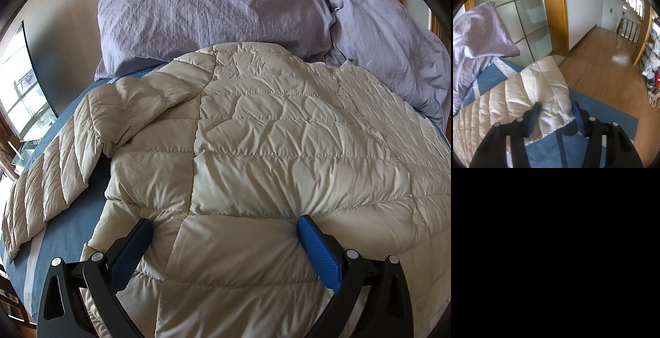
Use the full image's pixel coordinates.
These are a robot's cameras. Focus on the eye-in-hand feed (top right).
> Please tell me the depth of the surface at (x=614, y=30) as seen from the camera.
2.254 metres.
> At what distance from the camera does the surface at (x=562, y=92) appear?
About 0.119 metres.
> Find the distance between the surface at (x=585, y=91) and the camera.
I'd estimate 0.924 metres.
> distance camera the surface at (x=572, y=61)
The depth is 1.241 metres.
> What's the z-distance of the surface at (x=545, y=78) from the camera?
0.133 metres from the camera.
> Estimate how far from the lens the surface at (x=526, y=81) is.
That's 0.139 metres.
> What's the range from the camera to the surface at (x=572, y=28)?
Around 1.061 metres.
> Tell me how far it is between the surface at (x=526, y=81) and the surface at (x=572, y=28).
Estimated: 1.313 metres.
